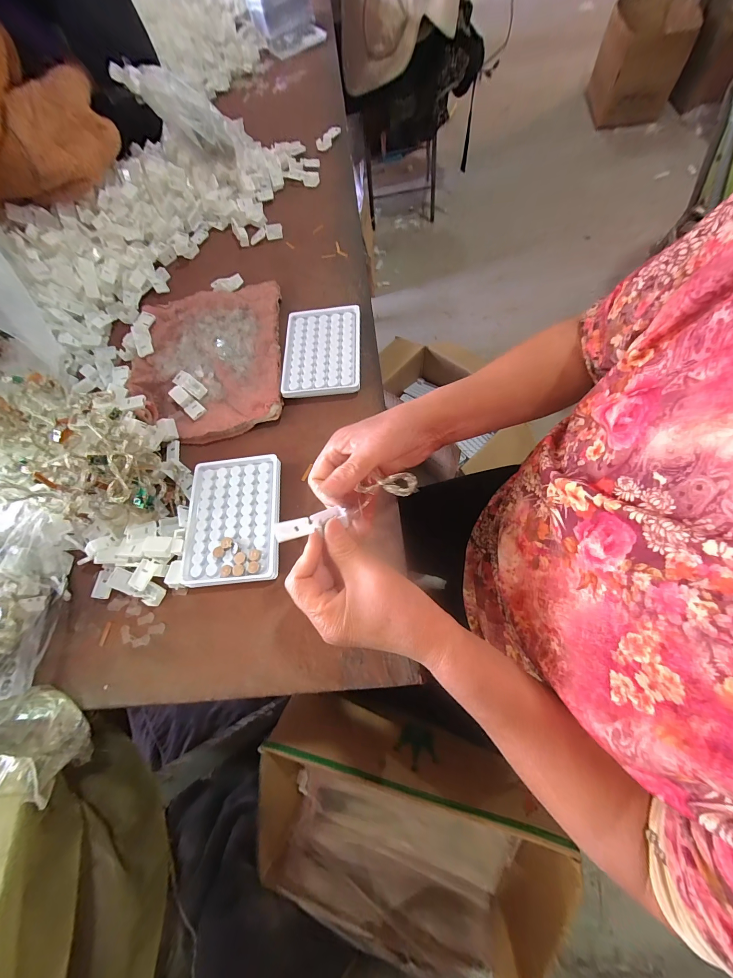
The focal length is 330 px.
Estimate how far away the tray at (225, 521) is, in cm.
33.9
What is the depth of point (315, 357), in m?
0.402
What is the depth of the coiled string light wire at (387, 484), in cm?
27.0
